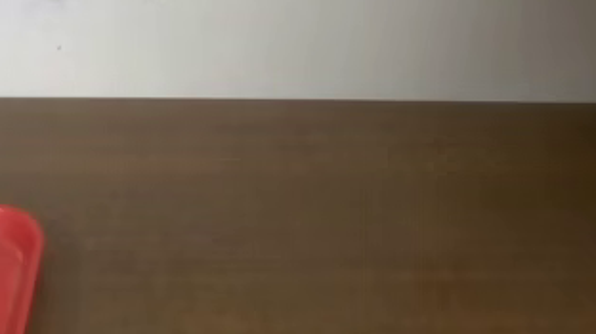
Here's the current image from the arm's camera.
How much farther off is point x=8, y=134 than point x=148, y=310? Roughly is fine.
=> About 0.16 m.
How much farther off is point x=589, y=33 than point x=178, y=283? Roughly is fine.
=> About 0.31 m.
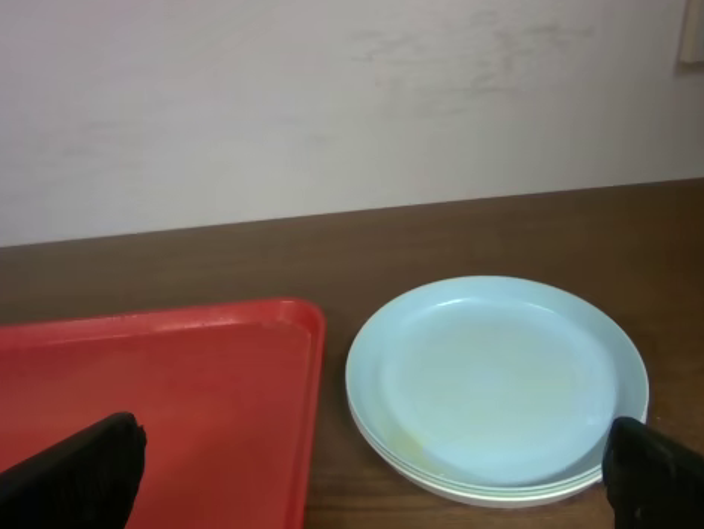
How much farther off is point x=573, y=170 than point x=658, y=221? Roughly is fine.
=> About 0.09 m.
